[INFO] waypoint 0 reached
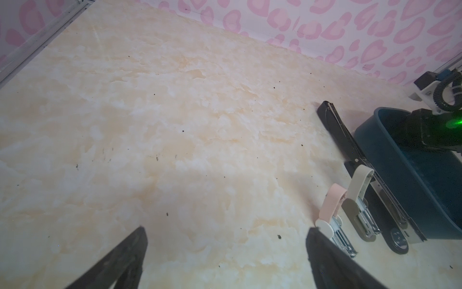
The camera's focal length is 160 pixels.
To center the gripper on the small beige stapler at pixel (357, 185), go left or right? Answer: right
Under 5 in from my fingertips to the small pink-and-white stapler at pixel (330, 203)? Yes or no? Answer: no
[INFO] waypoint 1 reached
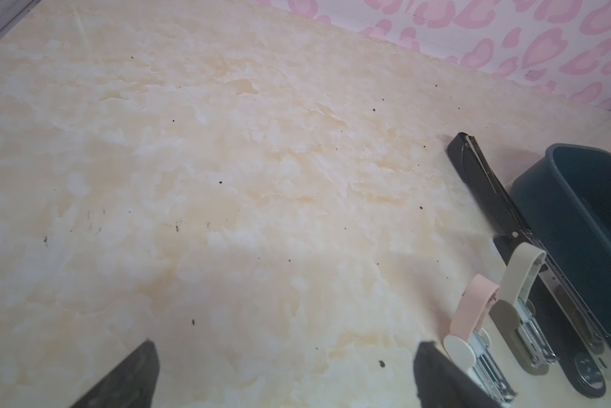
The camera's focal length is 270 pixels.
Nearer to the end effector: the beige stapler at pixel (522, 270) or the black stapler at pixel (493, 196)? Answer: the beige stapler
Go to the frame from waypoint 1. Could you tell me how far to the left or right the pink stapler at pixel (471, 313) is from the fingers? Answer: 6 in to the right
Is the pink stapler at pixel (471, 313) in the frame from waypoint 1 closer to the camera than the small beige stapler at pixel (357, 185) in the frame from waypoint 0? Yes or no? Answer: yes
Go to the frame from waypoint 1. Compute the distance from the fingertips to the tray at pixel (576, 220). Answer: ~15 in
